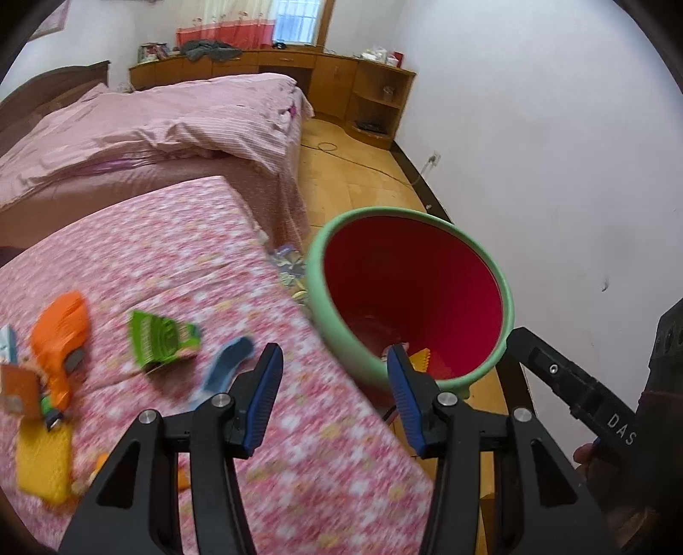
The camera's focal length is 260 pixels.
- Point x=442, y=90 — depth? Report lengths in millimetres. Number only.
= 1286
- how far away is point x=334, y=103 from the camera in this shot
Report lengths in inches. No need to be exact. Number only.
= 91
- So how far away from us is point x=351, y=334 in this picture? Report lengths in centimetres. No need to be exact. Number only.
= 21
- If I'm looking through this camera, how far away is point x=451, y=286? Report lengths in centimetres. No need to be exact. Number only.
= 38
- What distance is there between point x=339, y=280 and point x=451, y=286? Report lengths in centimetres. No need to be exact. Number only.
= 17
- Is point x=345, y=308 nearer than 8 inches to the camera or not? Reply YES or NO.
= NO
